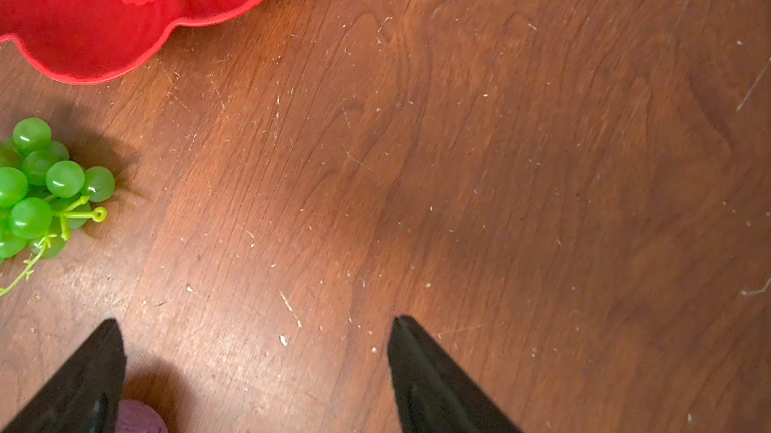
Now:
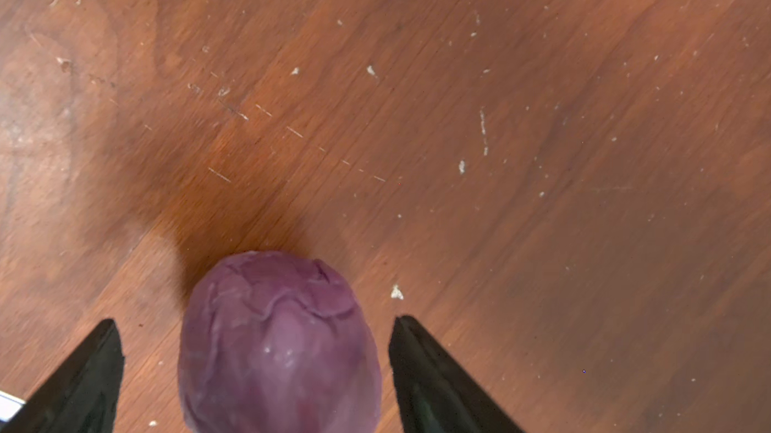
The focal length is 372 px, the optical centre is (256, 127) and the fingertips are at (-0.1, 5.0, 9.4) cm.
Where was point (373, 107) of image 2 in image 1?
[199, 312]
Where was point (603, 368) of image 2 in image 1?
out of view
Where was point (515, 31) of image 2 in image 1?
[284, 233]
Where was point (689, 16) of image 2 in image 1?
[446, 167]
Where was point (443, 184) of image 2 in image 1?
[274, 356]
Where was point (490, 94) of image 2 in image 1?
[283, 280]
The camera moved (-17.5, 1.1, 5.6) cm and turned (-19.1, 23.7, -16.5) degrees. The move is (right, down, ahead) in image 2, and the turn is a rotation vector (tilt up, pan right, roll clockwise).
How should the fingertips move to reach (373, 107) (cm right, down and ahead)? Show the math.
Match in image 1: (199, 312)
Lens distortion: small
With the camera's turn undone = (199, 312) rotated by (19.1, -23.7, 16.5) degrees = (-4, 146)
Disparity in x = -4 - 373 = -377 px
Pixels from centre = -4 - 256 = -260 px
Depth = (focal length * move right - pixels from centre * move ahead) / disparity = (372 * (-17.5) - (-260) * 5.6) / (-377) = (-6510 - (-1456)) / (-377) = -5054 / (-377) = 13.4 cm
Right of the camera = (x - centre x) * depth / focal length = (373 - 256) * 13.4 / 372 = 4.2 cm
Down from the camera = (y - centre y) * depth / focal length = (107 - 127) * 13.4 / 372 = -0.7 cm
From the fingertips = (right, down, depth) - fingertips = (4.2, -0.7, 13.4) - (-0.1, 5.0, 9.4) = (4.3, -5.7, 4.0) cm
Between the fingers? no
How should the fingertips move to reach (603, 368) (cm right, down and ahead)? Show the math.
Match in image 1: out of view, so can't triangulate
Depth ≈ 20.1 cm
Right of the camera ≈ 18.8 cm
Down from the camera ≈ 12.3 cm
From the fingertips = (right, down, depth) - fingertips = (18.8, 12.3, 20.1) - (-0.1, 5.0, 9.4) = (18.9, 7.3, 10.7) cm
Between the fingers? no
